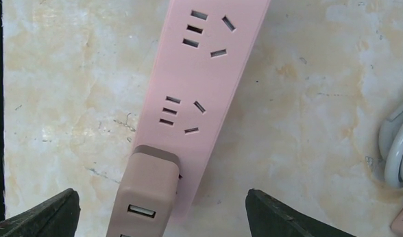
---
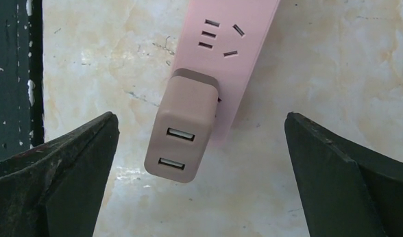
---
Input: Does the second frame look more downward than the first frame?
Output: Yes
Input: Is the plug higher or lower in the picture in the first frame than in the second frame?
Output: Lower
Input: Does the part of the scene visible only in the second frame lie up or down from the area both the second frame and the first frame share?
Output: Down
